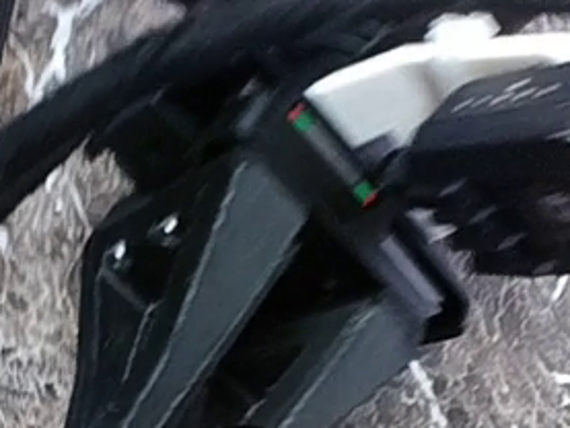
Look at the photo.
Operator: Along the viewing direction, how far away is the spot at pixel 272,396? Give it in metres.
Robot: approx. 0.150 m
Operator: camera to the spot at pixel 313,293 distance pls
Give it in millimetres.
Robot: approx. 169 mm
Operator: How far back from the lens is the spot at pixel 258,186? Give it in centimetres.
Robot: approx. 14.4 cm
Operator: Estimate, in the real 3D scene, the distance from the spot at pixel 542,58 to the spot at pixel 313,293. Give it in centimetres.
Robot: approx. 7.9 cm
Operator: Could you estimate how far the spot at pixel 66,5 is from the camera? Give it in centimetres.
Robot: approx. 37.7 cm
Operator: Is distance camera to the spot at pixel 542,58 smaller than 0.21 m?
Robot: yes
